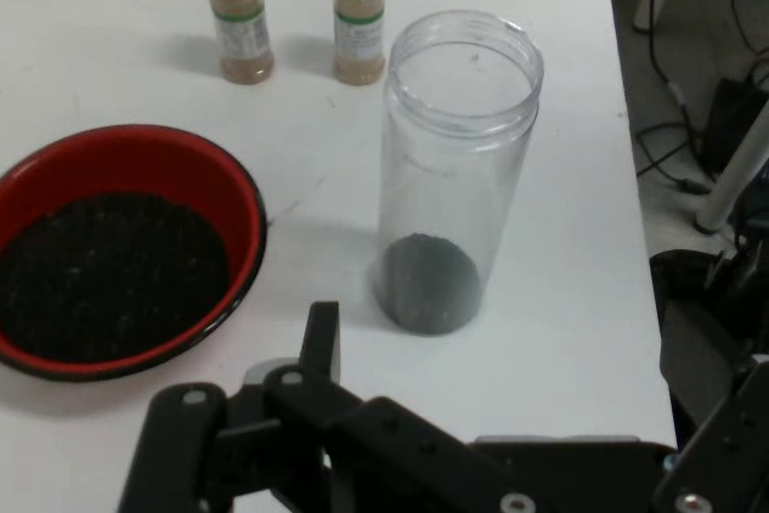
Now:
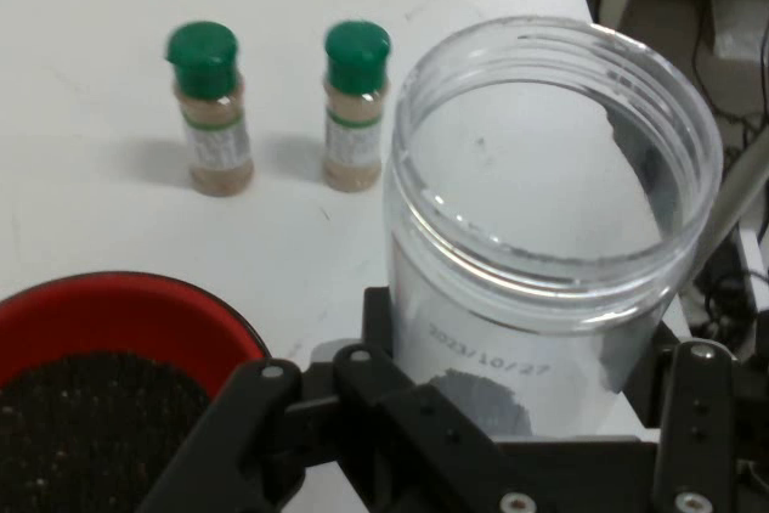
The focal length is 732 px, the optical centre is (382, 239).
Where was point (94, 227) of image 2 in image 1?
[138, 103]
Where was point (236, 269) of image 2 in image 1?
[251, 143]
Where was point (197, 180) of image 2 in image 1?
[225, 70]
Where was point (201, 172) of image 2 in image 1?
[227, 61]
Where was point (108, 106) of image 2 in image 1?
[158, 7]
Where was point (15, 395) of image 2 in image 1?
[62, 213]
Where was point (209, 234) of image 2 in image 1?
[232, 114]
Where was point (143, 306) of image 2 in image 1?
[165, 153]
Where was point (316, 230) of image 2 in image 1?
[322, 116]
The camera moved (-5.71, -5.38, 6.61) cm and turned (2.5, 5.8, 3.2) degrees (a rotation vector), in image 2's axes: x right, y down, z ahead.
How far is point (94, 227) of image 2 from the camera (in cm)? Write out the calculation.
Same point in image 1: (138, 103)
Lens distortion: small
With the camera's turn undone = (138, 103) rotated by (-2.5, -5.8, -3.2) degrees = (48, 147)
Disparity in y = 147 − 227 = -80 px
Pixels from centre = 147 − 239 = -92 px
Depth = (focal length × move down − pixels from centre × move ahead) ÷ disparity = (732 × (-5.38) − (-92) × 6.61) ÷ (-80) = (-3938.16 − (-608.12)) ÷ (-80) = -3330.04 ÷ (-80) = 41.6 cm
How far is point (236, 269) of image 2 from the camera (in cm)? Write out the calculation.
Same point in image 1: (251, 143)
Lens distortion: small
With the camera's turn undone = (251, 143) rotated by (-2.5, -5.8, -3.2) degrees = (169, 183)
Disparity in y = 183 − 269 = -86 px
Pixels from centre = 183 − 239 = -56 px
Depth = (focal length × move down − pixels from centre × move ahead) ÷ disparity = (732 × (-5.38) − (-56) × 6.61) ÷ (-86) = (-3938.16 − (-370.16)) ÷ (-86) = -3568 ÷ (-86) = 41.5 cm
